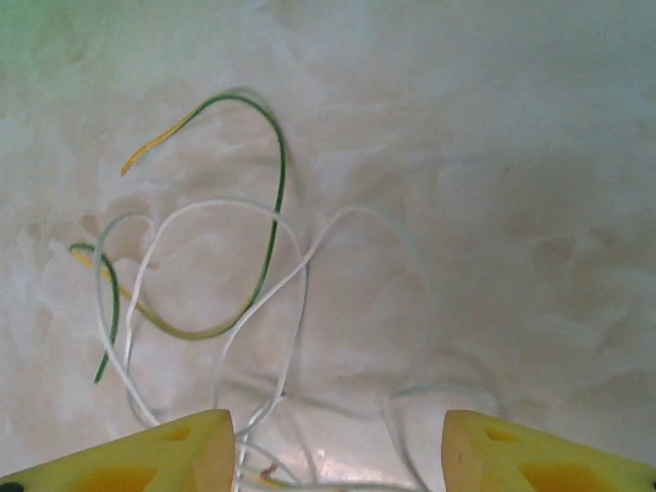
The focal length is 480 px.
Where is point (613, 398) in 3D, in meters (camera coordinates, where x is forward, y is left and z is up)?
(0.108, -0.066, -0.035)

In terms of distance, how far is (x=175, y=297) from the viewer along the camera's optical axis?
0.561 ft

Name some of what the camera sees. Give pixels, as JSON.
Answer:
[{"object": "tangled cables", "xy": [265, 275]}]

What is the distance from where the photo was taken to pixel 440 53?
0.422 feet

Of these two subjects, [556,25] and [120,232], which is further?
[120,232]

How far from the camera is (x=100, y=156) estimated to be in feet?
0.625

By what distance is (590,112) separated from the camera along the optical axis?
11.2 centimetres

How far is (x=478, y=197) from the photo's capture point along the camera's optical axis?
0.123 metres

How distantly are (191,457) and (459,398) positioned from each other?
0.077 m

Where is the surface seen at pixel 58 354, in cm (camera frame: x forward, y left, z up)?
(20.1, 11.3, -4.6)

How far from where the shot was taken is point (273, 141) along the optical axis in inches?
6.02

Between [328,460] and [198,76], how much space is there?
0.134 meters

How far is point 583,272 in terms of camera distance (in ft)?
0.367

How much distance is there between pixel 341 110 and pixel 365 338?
67 mm

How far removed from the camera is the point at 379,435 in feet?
0.441

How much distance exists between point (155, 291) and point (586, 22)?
0.510 feet

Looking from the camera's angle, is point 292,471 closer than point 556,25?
No
